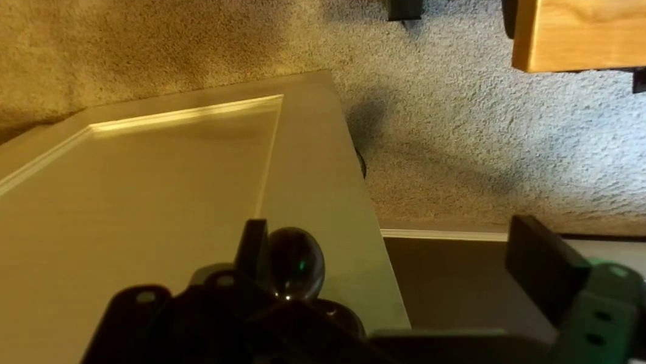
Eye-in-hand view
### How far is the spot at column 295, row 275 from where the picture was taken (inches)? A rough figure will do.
8 in

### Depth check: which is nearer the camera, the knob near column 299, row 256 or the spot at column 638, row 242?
the knob near column 299, row 256

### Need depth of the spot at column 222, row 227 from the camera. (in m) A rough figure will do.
0.42 m

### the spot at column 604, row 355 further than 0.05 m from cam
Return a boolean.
true

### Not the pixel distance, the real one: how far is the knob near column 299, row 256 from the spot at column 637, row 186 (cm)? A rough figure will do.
132 cm

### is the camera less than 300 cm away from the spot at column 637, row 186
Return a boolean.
true

